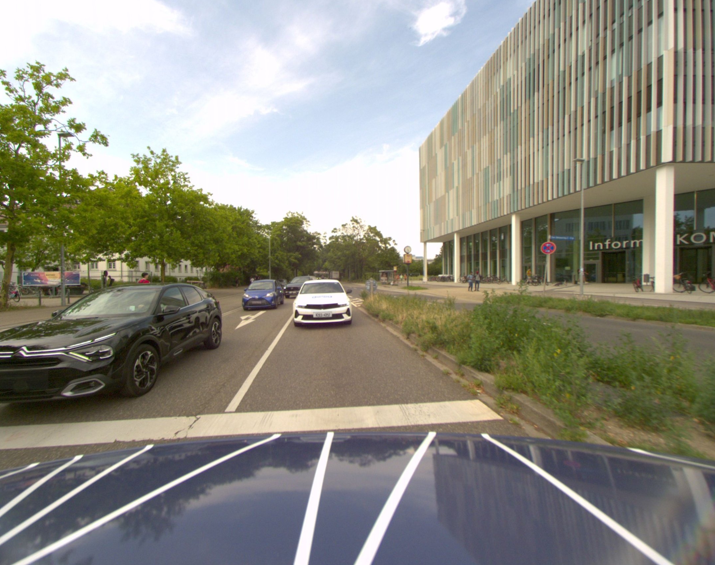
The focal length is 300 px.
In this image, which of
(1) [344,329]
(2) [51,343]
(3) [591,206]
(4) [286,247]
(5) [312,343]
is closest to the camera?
(2) [51,343]

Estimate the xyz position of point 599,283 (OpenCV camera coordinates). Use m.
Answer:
(23.46, 0.08, 31.84)

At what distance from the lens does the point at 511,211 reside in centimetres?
3521

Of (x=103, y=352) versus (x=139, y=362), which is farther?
(x=139, y=362)

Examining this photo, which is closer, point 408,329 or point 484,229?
point 408,329

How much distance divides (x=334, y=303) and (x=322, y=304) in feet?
2.38

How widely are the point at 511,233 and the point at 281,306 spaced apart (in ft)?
122

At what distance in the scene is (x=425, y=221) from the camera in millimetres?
61310

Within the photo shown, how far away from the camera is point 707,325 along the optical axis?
947 centimetres

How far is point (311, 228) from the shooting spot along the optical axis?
2514 inches

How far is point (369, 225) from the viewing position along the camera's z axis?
75.1 m

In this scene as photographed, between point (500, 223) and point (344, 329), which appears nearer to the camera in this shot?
point (344, 329)

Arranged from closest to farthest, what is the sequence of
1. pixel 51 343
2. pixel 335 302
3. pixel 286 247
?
pixel 51 343 → pixel 335 302 → pixel 286 247

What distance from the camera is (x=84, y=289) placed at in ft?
82.0

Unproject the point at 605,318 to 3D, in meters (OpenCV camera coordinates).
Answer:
(8.88, 1.29, 11.78)

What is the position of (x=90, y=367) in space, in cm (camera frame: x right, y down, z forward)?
(-315, 100, 326)

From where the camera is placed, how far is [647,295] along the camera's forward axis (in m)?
19.5

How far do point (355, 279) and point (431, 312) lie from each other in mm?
70299

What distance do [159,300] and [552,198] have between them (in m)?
33.2

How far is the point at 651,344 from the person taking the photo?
7805 mm

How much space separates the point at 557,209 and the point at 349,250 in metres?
47.2

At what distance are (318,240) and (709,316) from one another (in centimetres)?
5869

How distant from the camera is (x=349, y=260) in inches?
2944
